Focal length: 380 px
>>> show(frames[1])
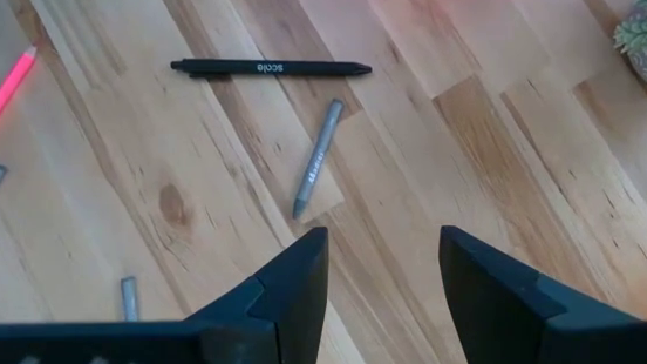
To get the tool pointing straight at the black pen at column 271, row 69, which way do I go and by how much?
7.0 cm left, then 3.2 cm up
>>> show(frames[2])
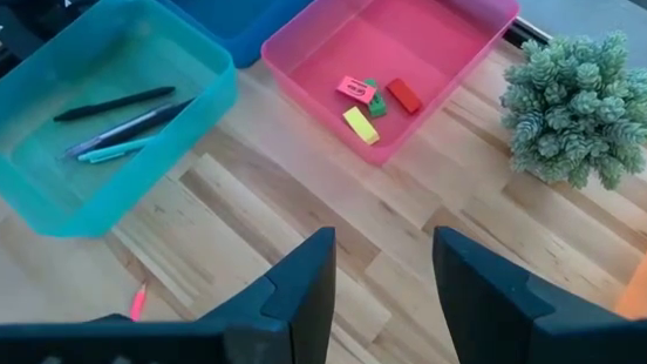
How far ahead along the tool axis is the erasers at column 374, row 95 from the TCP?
36.9 cm
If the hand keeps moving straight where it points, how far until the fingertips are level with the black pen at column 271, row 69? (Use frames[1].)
18.6 cm
